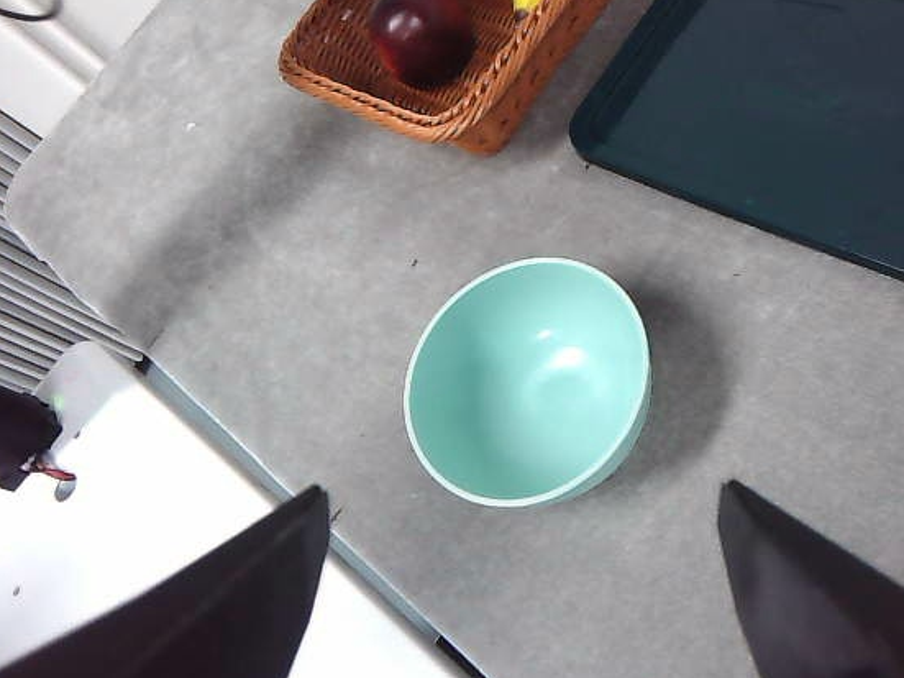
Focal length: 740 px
- Depth of the teal bowl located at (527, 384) from the viewer? A rough figure will do. Tell me briefly.
- Roughly 381 mm from the viewpoint.
- Which way should you move, and how far in each direction, so you point directly at the dark tray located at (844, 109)? A rough figure will do. Tell me briefly.
- 164 mm right and 39 mm up should do it.
- Along the approach axis only, how far from the fingertips to the dark tray? A rough figure will do. Tell me briefly.
- I'd say 292 mm.
